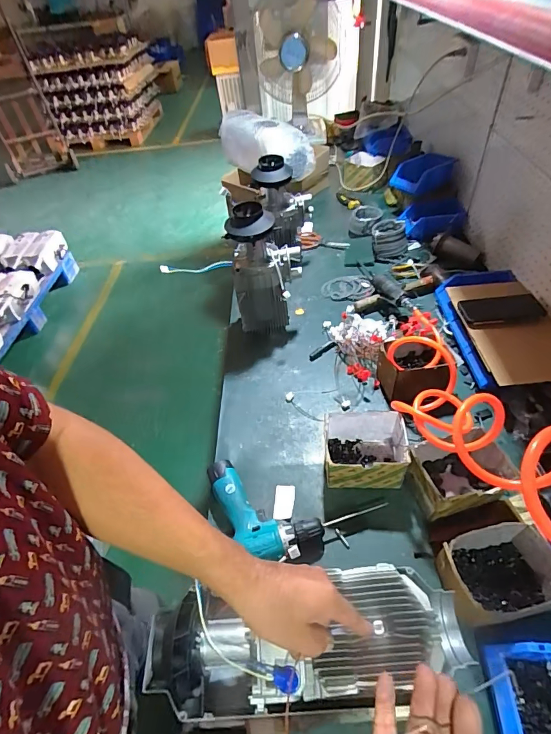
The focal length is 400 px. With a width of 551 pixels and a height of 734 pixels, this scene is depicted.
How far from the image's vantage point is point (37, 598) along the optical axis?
25.2 cm

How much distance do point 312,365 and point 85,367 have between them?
1.420 meters

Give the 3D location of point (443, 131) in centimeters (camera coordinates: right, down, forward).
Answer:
(58.3, -81.7, 137.5)

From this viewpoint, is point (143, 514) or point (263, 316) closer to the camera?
point (143, 514)

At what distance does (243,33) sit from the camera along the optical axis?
1934 millimetres

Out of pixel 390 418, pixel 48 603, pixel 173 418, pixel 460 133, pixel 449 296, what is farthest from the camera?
pixel 173 418

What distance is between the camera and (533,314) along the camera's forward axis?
2.960 ft

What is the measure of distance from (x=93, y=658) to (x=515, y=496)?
26.80 inches

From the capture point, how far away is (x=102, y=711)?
327mm

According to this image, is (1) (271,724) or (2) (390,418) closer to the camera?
(1) (271,724)

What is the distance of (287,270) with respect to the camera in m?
0.934

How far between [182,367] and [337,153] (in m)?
1.352

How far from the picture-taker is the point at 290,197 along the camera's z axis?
3.566 feet

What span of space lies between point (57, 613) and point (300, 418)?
2.115ft

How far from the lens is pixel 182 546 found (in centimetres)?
38.1

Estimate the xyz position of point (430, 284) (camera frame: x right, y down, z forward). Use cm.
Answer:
(43.2, -22.9, 110.5)

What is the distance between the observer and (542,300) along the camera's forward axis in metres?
0.916

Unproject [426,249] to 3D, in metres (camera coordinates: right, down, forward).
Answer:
(0.478, -0.371, 1.258)

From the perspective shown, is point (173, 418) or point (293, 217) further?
point (173, 418)

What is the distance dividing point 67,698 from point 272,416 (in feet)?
2.082

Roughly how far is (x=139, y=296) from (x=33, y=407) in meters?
2.113

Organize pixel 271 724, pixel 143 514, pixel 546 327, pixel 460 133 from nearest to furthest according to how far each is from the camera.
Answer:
pixel 143 514 < pixel 271 724 < pixel 546 327 < pixel 460 133

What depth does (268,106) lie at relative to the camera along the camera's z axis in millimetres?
2136
